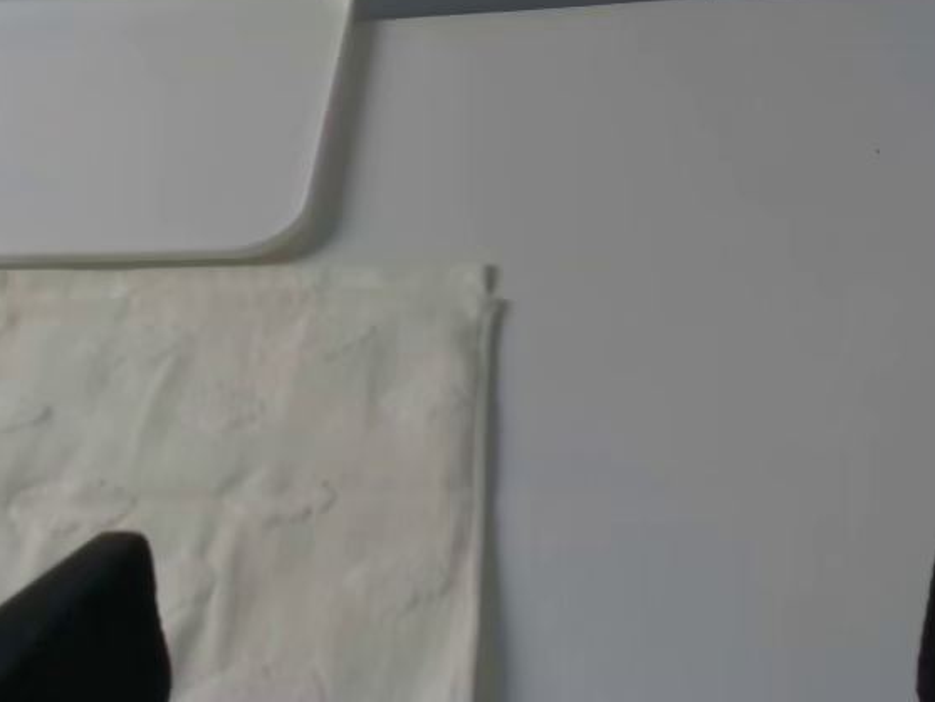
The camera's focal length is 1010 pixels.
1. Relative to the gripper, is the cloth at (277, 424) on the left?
yes
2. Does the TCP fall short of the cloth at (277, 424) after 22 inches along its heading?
no
